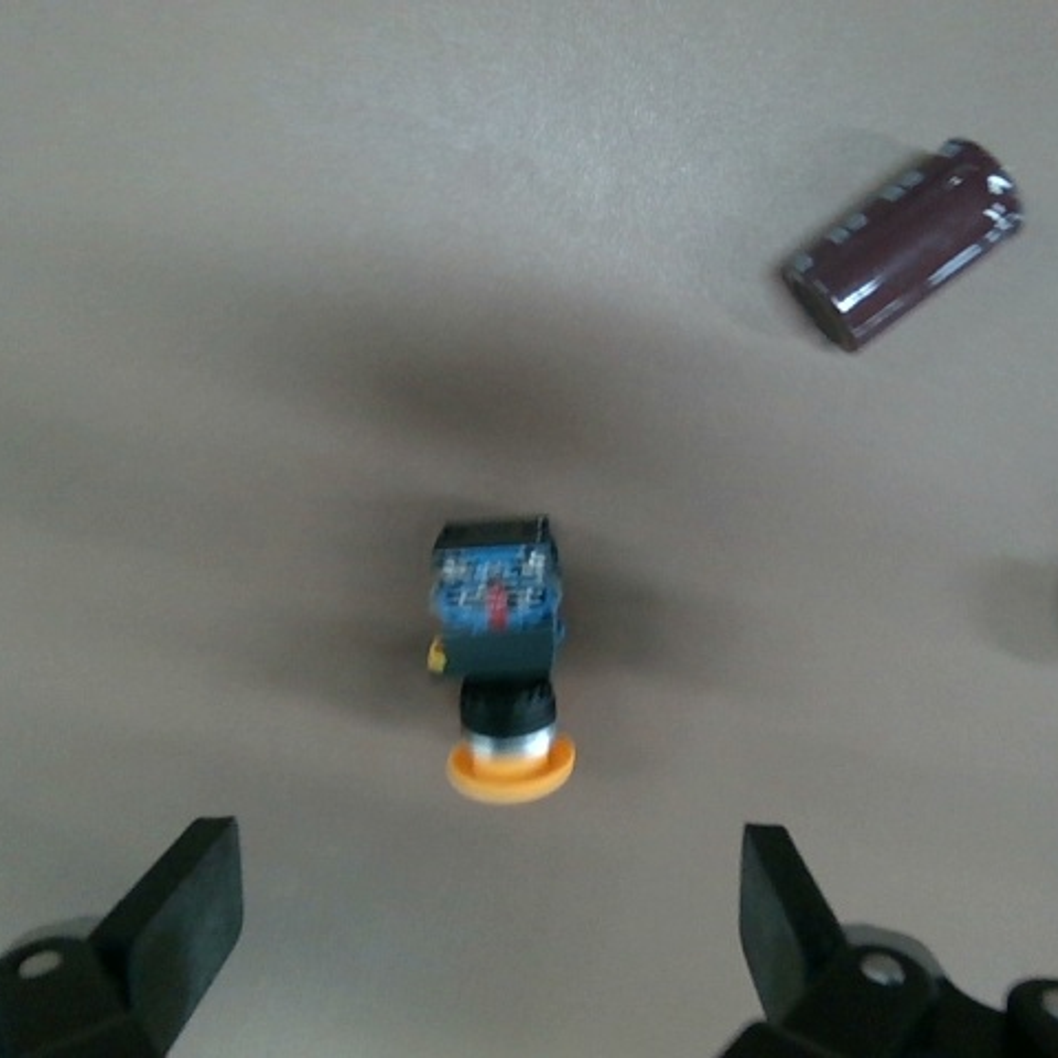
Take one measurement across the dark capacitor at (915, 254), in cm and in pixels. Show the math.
Real size ≈ 2.8 cm
Opposite edges: (873, 198), (939, 286)
Apparent size = √((939 - 873)² + (286 - 198)²) = 110 px
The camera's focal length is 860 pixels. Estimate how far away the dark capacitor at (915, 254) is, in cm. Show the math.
Distance from the camera = focal length × real size / apparent size = 860 × 2.8 / 110 = 21.9 cm
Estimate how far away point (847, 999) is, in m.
0.099
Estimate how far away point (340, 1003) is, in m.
0.318
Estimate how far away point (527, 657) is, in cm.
24.2
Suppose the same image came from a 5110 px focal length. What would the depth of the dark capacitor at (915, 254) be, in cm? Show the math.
Distance from the camera = focal length × real size / apparent size = 5110 × 2.8 / 110 = 130.1 cm
